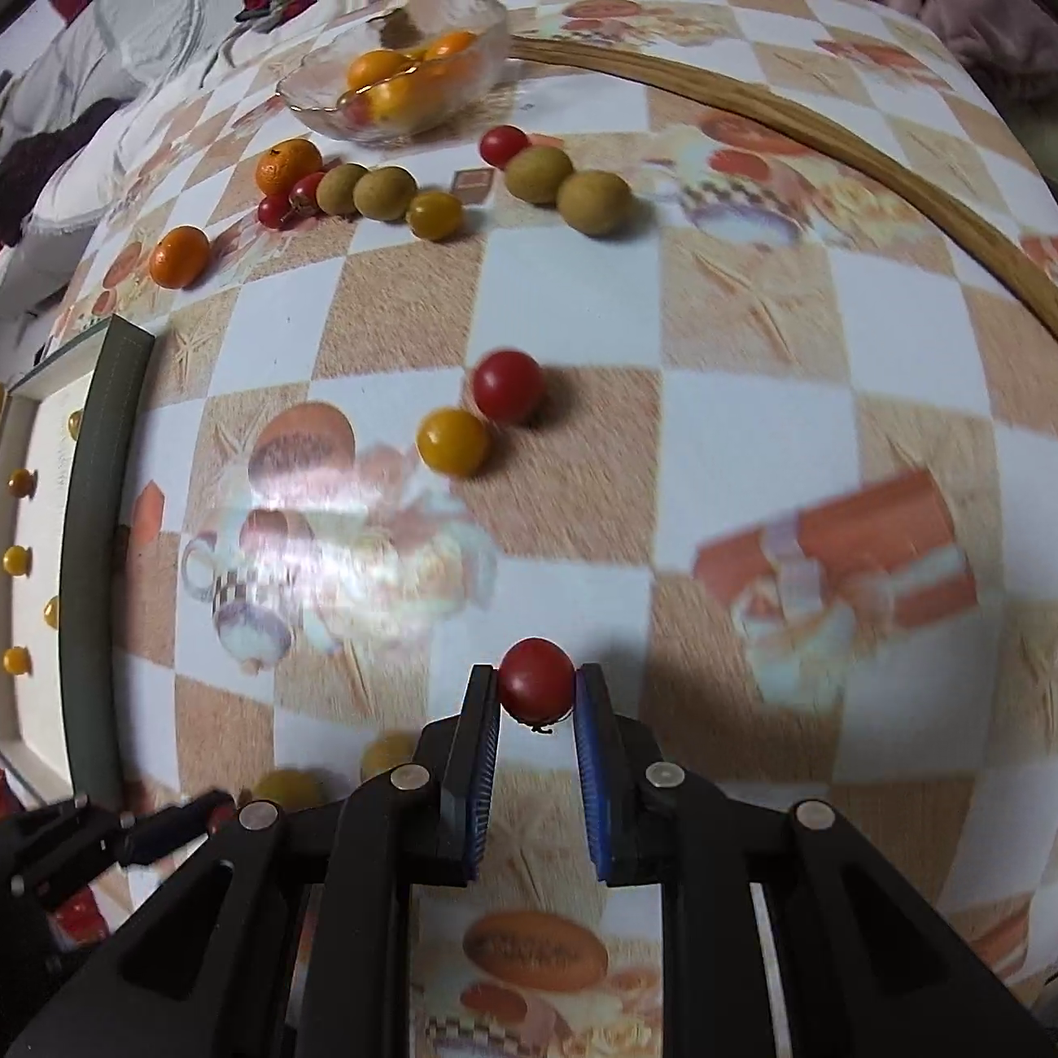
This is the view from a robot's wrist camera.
> Does the red cherry tomato near 506,380 exceed the width that fits between gripper fingers opened to 40 mm? (Y/N)
N
> Relative to where the red cherry tomato near 506,380 is in the frame, is the yellow-green fruit near 534,177 up or down?
Up
